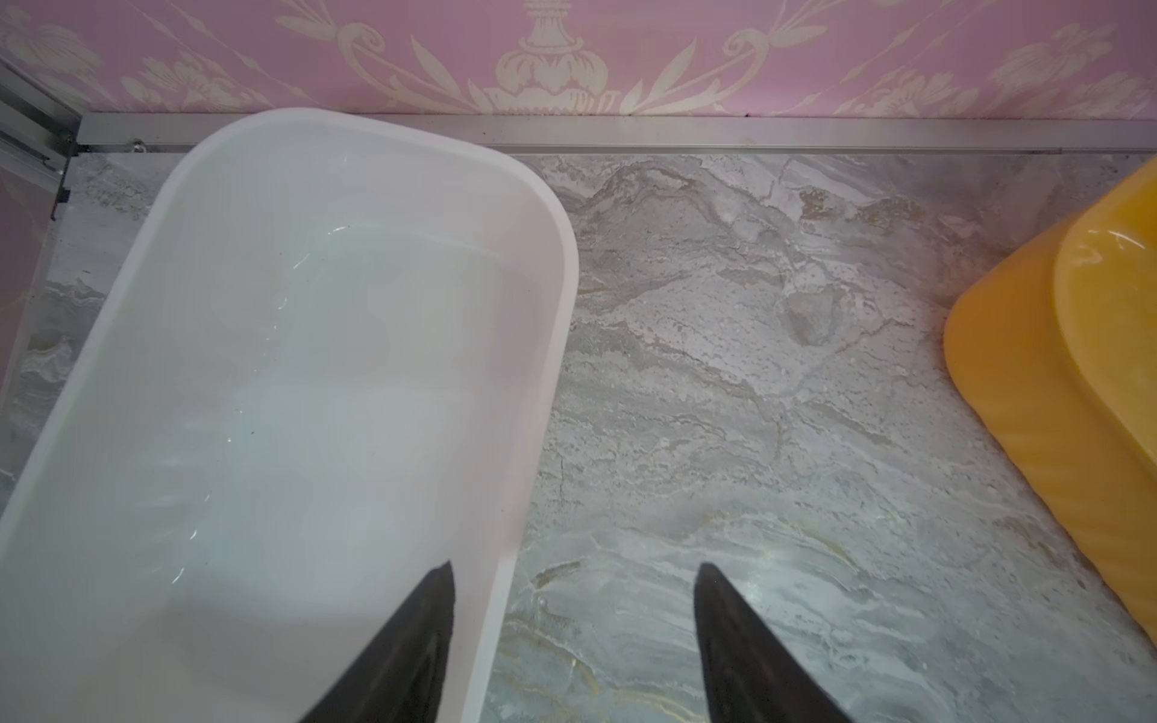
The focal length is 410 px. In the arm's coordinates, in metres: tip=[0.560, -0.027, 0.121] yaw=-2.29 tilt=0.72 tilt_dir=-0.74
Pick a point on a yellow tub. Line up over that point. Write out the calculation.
Yellow tub: at (1050, 332)
Going straight down, the gripper lands at: (565, 526)
Gap right in the picture ≈ 0.184 m
Gap up in the picture ≈ 0.071 m
Picture right, in the arm's axes = (cos(yaw), sin(yaw)) = (cos(-2.29), sin(-2.29)) = (-0.659, -0.752)
Picture up, in the arm's axes = (-sin(yaw), cos(yaw)) = (0.752, -0.659)
Move = gap right × picture right + gap up × picture up = 0.184 × (-0.659, -0.752) + 0.071 × (0.752, -0.659) = (-0.068, -0.185) m
Goal = tip + move = (0.560, -0.027) + (-0.068, -0.185) = (0.492, -0.212) m
Length of the move = √((-0.068)² + (-0.185)²) = 0.197 m
Already lined up (within 0.02 m)? 0.197 ≥ 0.02, so no
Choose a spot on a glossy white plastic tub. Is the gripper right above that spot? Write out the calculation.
Glossy white plastic tub: at (291, 443)
Going straight down, the gripper lands at: (565, 526)
Gap right in the picture ≈ -0.136 m
Gap up in the picture ≈ 0.037 m
Picture right, in the arm's axes = (cos(yaw), sin(yaw)) = (cos(-2.29), sin(-2.29)) = (-0.659, -0.752)
Picture up, in the arm's axes = (-sin(yaw), cos(yaw)) = (0.752, -0.659)
Move = gap right × picture right + gap up × picture up = -0.136 × (-0.659, -0.752) + 0.037 × (0.752, -0.659) = (0.117, 0.078) m
Goal = tip + move = (0.560, -0.027) + (0.117, 0.078) = (0.677, 0.051) m
Length of the move = √(0.117² + 0.078²) = 0.141 m
Lined up (within 0.02 m)? 0.141 ≥ 0.02, so no
